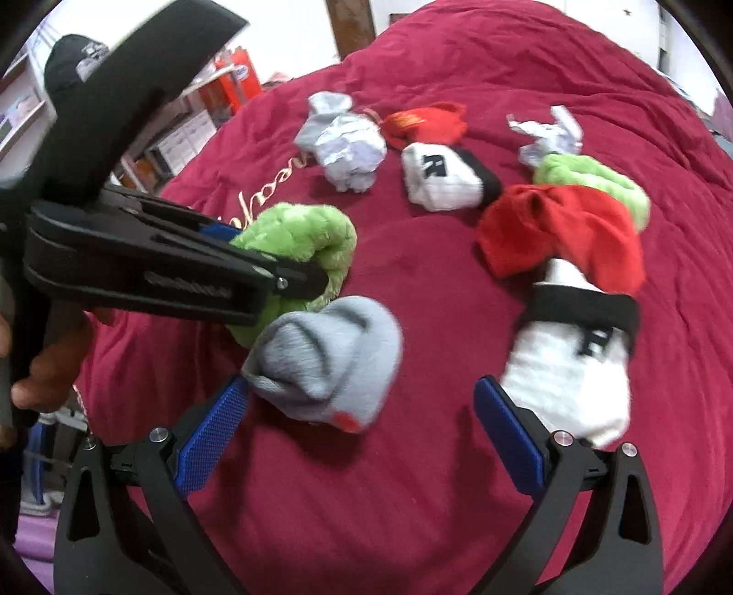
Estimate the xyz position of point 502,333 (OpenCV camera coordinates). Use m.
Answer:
(0.074, 0.017, 0.134)

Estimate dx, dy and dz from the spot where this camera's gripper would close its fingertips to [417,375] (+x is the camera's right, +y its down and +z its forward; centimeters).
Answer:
(2.6, 0.0, 0.2)

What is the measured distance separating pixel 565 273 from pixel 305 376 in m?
0.127

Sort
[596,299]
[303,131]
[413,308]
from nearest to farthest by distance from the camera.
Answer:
[596,299], [413,308], [303,131]

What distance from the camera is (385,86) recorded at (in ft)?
1.154

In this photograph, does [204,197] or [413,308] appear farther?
[204,197]

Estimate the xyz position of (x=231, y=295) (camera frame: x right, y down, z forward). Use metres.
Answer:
(-0.044, -0.002, 0.090)

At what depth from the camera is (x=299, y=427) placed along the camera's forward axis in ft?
0.410

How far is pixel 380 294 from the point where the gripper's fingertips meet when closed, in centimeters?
5.0

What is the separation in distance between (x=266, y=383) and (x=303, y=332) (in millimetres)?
26

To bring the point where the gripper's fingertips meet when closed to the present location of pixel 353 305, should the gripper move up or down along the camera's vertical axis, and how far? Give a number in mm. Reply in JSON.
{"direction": "up", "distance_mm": 34}

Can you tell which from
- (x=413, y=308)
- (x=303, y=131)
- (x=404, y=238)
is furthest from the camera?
(x=303, y=131)

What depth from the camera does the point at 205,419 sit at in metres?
0.076

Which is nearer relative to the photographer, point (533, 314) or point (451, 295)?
point (533, 314)

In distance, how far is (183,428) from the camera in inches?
2.75

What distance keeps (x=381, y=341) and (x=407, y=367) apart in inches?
1.55

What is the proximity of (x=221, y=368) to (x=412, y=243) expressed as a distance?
139 mm

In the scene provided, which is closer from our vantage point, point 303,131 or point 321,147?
point 321,147

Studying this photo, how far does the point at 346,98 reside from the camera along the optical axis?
28.1cm

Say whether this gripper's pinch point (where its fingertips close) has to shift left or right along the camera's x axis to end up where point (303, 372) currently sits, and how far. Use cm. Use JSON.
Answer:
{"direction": "left", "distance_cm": 2.1}

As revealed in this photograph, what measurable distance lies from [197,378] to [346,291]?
105mm

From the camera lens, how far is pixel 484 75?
35.3 cm

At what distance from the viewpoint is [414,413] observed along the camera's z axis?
4.78 inches

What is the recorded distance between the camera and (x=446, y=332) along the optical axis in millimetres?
140

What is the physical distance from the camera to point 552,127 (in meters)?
0.170

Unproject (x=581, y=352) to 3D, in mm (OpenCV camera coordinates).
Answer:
(93, 22, 91)

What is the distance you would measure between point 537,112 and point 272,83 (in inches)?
51.70
